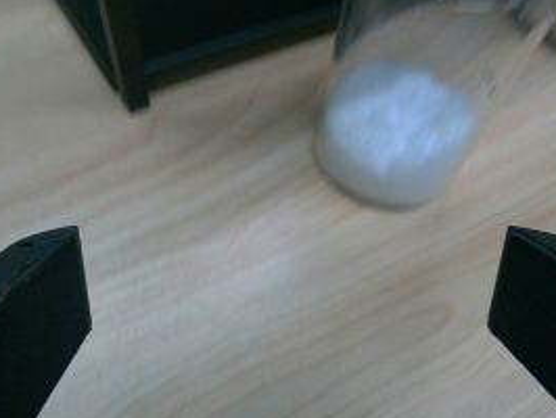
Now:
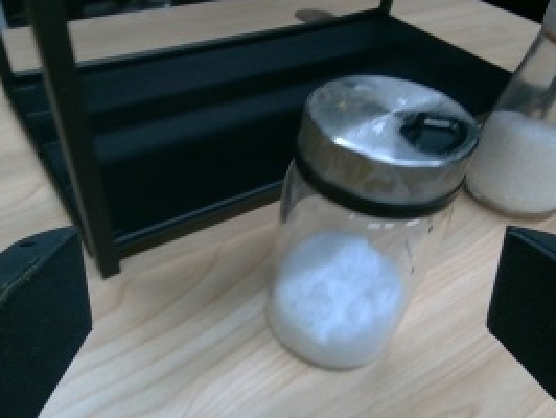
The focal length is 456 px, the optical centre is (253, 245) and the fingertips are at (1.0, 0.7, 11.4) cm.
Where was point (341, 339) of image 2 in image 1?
[403, 169]
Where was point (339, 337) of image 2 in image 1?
[401, 167]
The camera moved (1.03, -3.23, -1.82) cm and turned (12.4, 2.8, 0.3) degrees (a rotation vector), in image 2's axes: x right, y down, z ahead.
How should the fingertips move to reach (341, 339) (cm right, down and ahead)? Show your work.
Match in image 1: (403, 169)
Lens distortion: small
Without the rotation = (403, 169) rotated by (-12.4, -2.8, -0.3) degrees = (377, 268)
Disparity in y = 268 − 339 = -71 px
Pixels from centre = 268 − 245 = 23 px
Depth = (focal length × move down − pixels from centre × move ahead) / disparity = (456 × (-3.23) − 23 × (-1.82)) / (-71) = (-1472.88 − (-41.86)) / (-71) = -1431.02 / (-71) = 20.2 cm
Right of the camera = (x − centre x) × depth / focal length = (341 − 253) × 20.2 / 456 = 3.9 cm
Down from the camera = (y − centre y) × depth / focal length = (339 − 245) × 20.2 / 456 = 4.2 cm
From the fingertips = (right, down, depth) − fingertips = (3.9, 4.2, 20.2) − (1.0, 0.7, 11.4) = (2.9, 3.5, 8.8) cm
Is that point where the fingertips would close? no
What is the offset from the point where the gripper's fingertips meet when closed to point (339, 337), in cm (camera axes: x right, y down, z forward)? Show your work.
Match in image 1: (401, 167)
Lens distortion: small
Without the rotation = (401, 167) rotated by (-12.4, -2.8, -0.3) degrees = (375, 266)
Disparity in y = 266 − 337 = -71 px
Pixels from centre = 266 − 245 = 21 px
Depth = (focal length × move down − pixels from centre × move ahead) / disparity = (456 × (-3.23) − 21 × (-1.82)) / (-71) = (-1472.88 − (-38.22)) / (-71) = -1434.66 / (-71) = 20.2 cm
Right of the camera = (x − centre x) × depth / focal length = (339 − 253) × 20.2 / 456 = 3.8 cm
Down from the camera = (y − centre y) × depth / focal length = (337 − 245) × 20.2 / 456 = 4.1 cm
From the fingertips = (right, down, depth) − fingertips = (3.8, 4.1, 20.2) − (1.0, 0.7, 11.4) = (2.8, 3.4, 8.8) cm
Is that point where the fingertips would close? no
